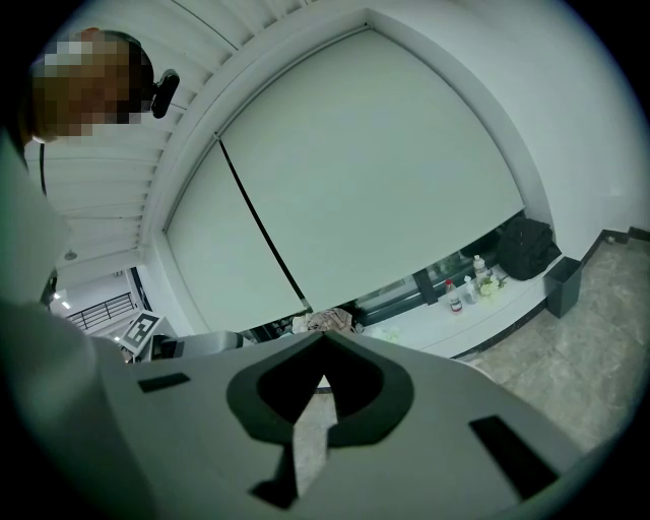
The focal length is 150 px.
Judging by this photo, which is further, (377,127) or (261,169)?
(261,169)

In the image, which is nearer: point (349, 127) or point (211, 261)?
point (349, 127)

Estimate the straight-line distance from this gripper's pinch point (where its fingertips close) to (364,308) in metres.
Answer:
1.368

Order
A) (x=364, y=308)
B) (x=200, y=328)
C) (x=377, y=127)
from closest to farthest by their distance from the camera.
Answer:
(x=377, y=127)
(x=364, y=308)
(x=200, y=328)

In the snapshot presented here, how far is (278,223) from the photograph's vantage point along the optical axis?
1.096 m

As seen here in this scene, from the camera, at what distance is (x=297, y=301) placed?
118.4 centimetres

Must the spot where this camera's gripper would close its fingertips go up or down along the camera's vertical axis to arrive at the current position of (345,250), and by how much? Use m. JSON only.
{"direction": "up", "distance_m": 0.091}

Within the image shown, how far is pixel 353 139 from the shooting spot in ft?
2.681

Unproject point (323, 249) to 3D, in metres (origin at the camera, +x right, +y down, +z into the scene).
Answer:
(-0.008, -0.046, 1.031)

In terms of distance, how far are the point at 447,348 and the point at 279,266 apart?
1294mm

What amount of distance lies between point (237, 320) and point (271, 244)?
1048 mm

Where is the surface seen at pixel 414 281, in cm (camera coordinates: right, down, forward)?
(76.7, 21.9, 118.2)

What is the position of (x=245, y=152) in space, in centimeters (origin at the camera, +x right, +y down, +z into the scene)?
(-67.0, -87.3, 106.3)

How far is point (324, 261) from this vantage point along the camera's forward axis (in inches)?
41.27

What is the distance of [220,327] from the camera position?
167.8 centimetres

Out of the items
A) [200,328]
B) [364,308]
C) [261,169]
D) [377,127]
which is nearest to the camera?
[377,127]

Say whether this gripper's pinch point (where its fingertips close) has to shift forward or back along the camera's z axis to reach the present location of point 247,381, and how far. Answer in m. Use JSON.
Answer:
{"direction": "back", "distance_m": 0.057}

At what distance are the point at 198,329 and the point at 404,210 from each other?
9.067ft

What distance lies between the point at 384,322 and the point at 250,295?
1.196 meters

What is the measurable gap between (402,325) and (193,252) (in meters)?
2.295

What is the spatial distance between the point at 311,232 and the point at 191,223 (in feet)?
5.143

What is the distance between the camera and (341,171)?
885mm

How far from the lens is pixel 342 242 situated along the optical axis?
980 mm

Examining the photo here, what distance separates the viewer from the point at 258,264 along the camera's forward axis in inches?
48.33

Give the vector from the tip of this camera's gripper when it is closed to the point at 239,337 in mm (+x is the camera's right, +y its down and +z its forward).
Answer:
(-86, 36, 36)

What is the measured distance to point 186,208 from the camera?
4.768 feet

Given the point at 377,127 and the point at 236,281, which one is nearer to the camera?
the point at 377,127
